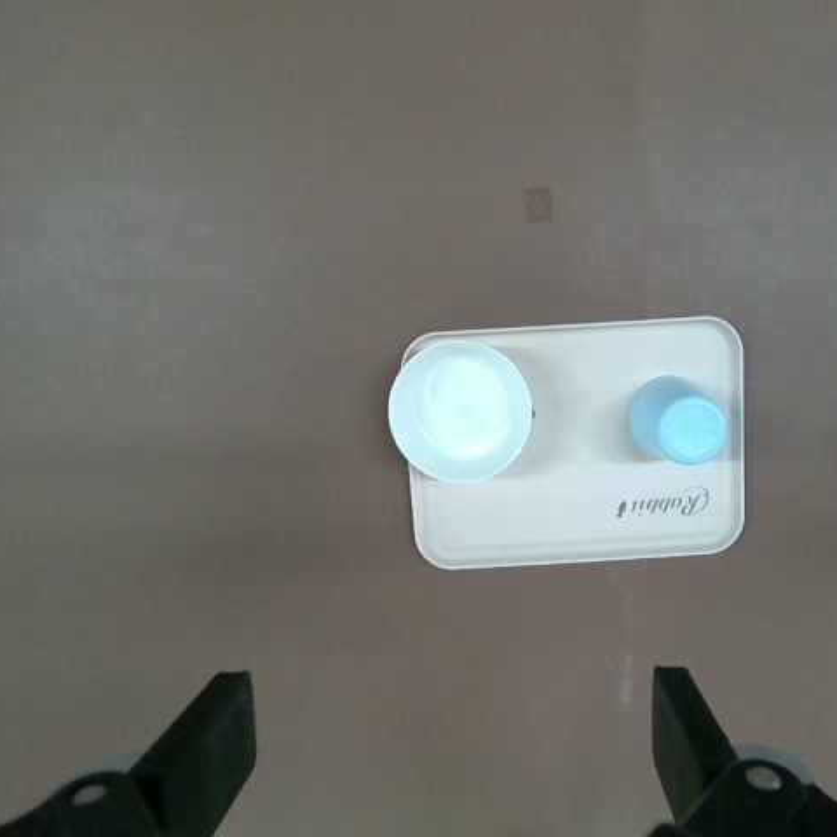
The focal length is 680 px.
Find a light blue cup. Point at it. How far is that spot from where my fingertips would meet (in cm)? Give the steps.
Where the fingertips would meet: at (456, 681), depth ≈ 16.4 cm
Light blue cup: at (677, 426), depth ≈ 52.6 cm
Forward = object depth - fingertip depth = 52.6 - 16.4 = 36.2 cm
Right of the fingertips ≈ 14.9 cm
Down from the fingertips ≈ -6.2 cm
Total distance = √(forward² + right² + down²) = √(36.2² + 14.9² + (-6.2)²) = 39.6 cm
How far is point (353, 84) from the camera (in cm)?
57.4
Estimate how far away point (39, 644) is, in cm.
64.1
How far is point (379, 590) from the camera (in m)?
0.638
